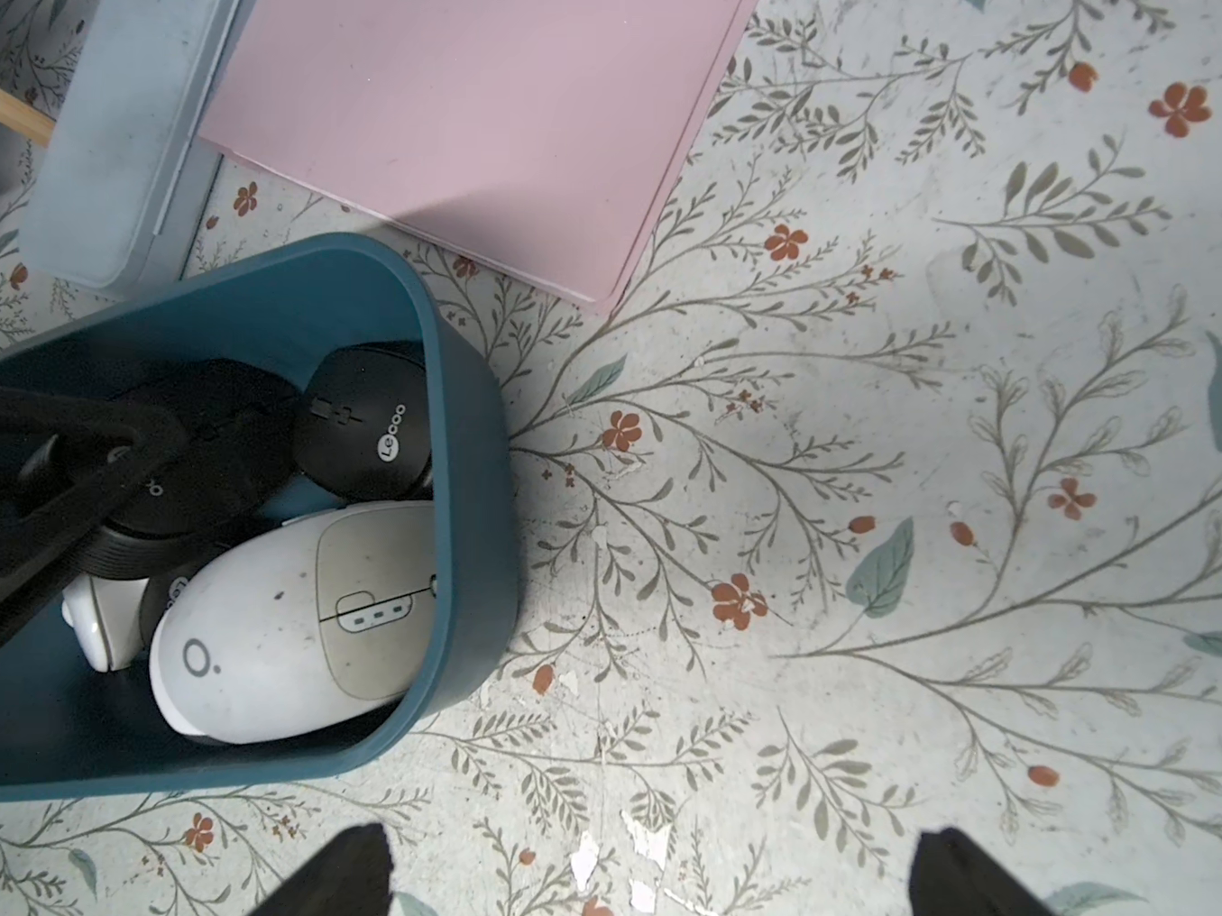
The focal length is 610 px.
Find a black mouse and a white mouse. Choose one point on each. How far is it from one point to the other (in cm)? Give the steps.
Black mouse: at (365, 424), depth ≈ 23.1 cm
White mouse: at (287, 629), depth ≈ 18.6 cm
Offset across the image ≈ 6.5 cm
Depth offset = 23.1 − 18.6 = 4.5 cm
Distance = √(offset across the image² + depth offset²) = √(6.5² + 4.5²) = 7.9 cm
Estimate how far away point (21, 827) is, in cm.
30.0
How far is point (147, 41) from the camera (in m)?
0.31
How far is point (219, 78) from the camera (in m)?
0.30
